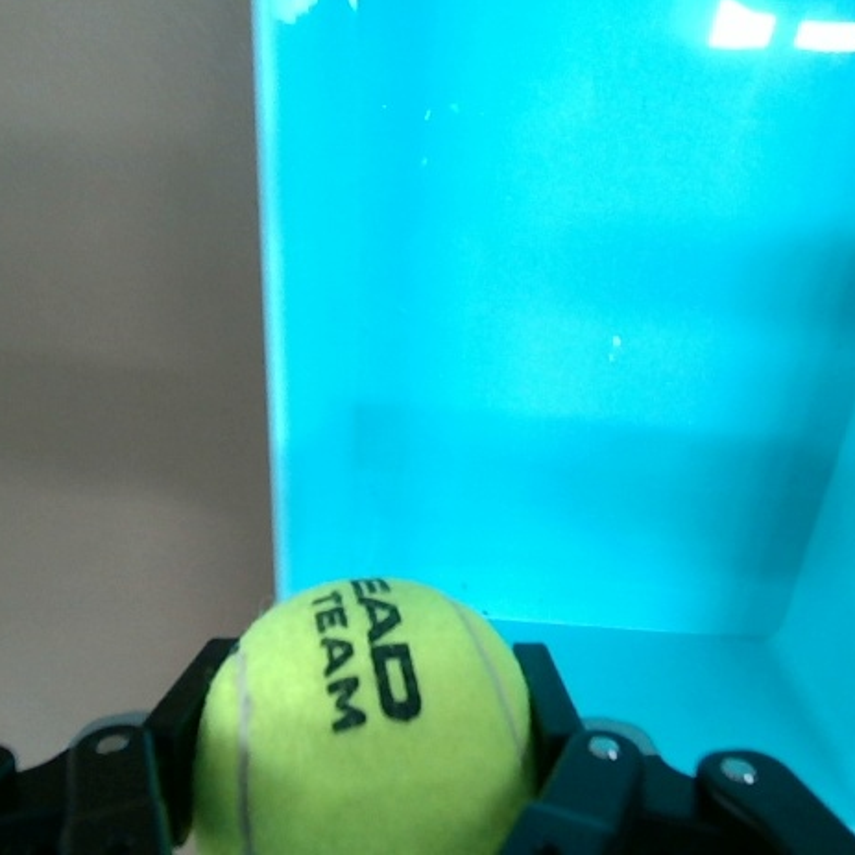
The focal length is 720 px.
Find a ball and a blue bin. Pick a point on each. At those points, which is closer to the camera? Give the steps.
Ball: at (364, 726), depth ≈ 11.3 cm
Blue bin: at (639, 253), depth ≈ 28.0 cm
Comparison: 11.3 < 28.0
Closer: ball
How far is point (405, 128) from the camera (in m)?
0.262
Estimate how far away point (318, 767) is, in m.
0.110
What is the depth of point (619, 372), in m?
0.302
